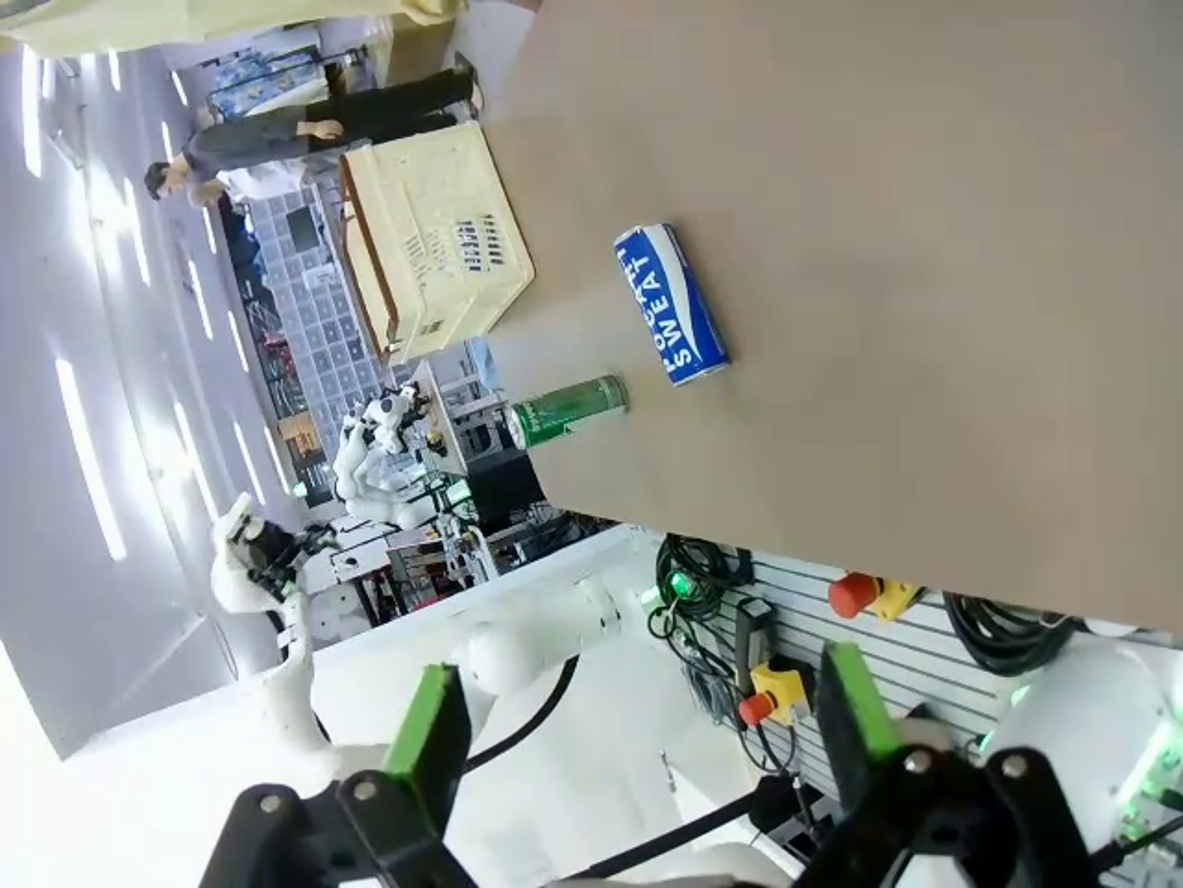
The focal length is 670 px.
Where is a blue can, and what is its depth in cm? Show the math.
Position in the image: (670, 302)
Edges: (639, 228), (702, 374)
Apparent span = √((702 − 639)² + (374 − 228)²) = 159 px
True span ≈ 12.7 cm
Depth = focal length × true span ÷ apparent span = 670 × 12.7 ÷ 159 = 53.5 cm
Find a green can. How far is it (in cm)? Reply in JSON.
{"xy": [564, 407], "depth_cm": 72.0}
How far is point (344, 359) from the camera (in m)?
4.459
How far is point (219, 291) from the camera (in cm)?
420.6
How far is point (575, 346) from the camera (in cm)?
81.1
